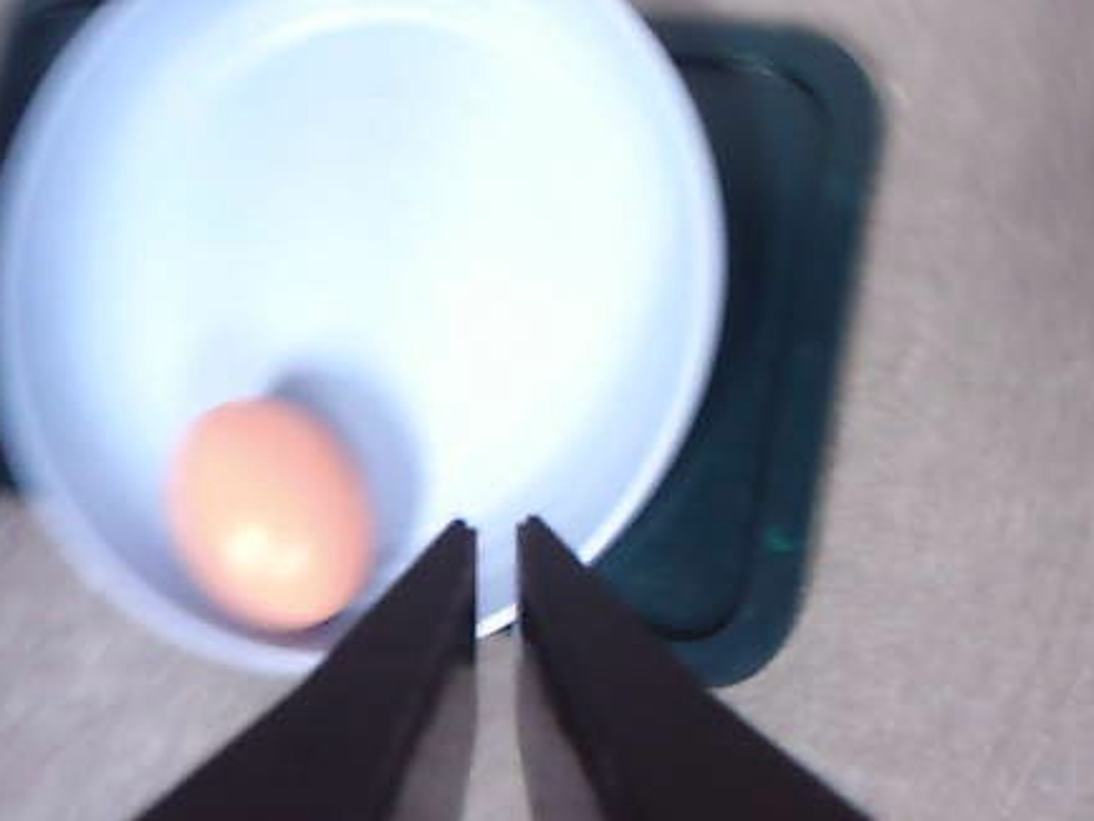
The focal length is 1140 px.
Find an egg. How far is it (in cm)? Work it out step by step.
Pixel: (271, 514)
Edge pixels: (232, 402), (307, 627)
Apparent span = sqrt((307 - 232)^2 + (627 - 402)^2) = 237 px
Physical span ≈ 5.7 cm
Distance = focal length * physical span / apparent span = 1140 * 5.7 / 237 = 27.4 cm
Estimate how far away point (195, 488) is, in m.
0.27
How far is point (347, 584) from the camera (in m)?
0.28
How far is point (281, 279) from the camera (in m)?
0.32
